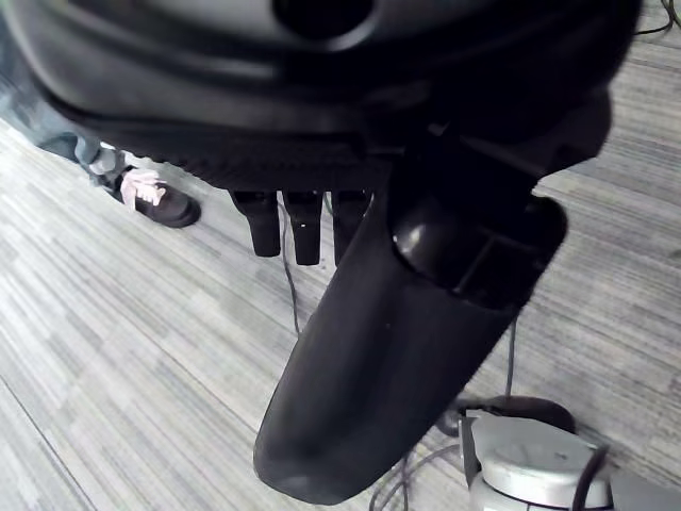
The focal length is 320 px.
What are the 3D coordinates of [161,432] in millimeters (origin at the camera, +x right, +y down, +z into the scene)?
(-401, 337, 662)

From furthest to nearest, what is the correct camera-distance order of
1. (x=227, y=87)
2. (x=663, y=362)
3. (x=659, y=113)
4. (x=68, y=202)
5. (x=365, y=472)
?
1. (x=68, y=202)
2. (x=659, y=113)
3. (x=663, y=362)
4. (x=365, y=472)
5. (x=227, y=87)

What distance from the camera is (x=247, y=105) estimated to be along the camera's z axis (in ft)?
0.166

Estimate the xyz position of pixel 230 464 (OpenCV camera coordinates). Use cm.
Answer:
(-23.6, 36.9, 60.6)

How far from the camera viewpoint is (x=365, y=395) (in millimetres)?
72

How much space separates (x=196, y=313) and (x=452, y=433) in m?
0.581

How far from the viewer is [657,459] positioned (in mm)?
438

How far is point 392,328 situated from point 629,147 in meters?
0.748

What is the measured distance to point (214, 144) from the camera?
60 mm

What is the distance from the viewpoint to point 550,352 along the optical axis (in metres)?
0.509

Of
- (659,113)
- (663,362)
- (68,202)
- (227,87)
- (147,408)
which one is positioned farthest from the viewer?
(68,202)

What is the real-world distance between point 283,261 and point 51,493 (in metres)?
0.721

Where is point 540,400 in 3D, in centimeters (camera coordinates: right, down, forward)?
(28.1, 20.0, 48.8)

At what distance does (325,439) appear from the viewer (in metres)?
0.085

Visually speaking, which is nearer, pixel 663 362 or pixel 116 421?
pixel 663 362

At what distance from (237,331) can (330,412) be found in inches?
25.98

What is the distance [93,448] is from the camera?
692 mm

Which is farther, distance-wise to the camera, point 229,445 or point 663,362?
point 229,445

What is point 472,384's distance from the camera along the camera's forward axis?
0.526 metres

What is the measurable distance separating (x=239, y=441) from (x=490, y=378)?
1.556 feet

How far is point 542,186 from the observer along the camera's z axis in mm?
596

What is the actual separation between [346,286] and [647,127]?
787mm

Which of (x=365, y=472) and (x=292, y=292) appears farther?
(x=292, y=292)
